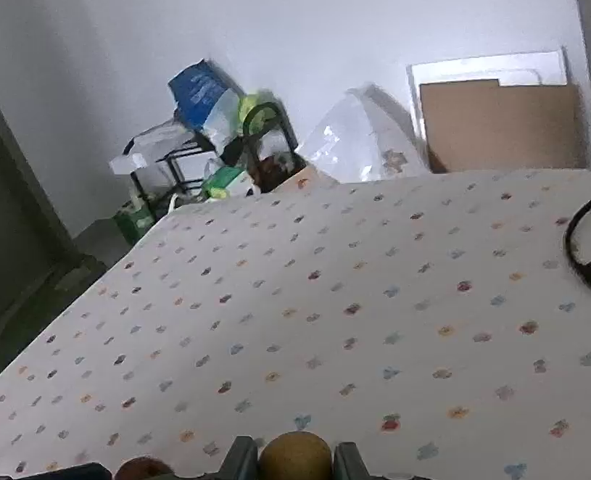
| real distance pixel <162, 200> to pixel <546, 38> (m) | 1.578 |
| nearer to lens (pixel <48, 399> / pixel <176, 268>) | pixel <48, 399> |
| deeper object, pixel <546, 38> vs pixel <162, 200> | pixel <162, 200> |
| distance from camera to pixel <496, 443> (m) | 0.174 |
| distance camera to pixel <175, 391> (m) | 0.268 |
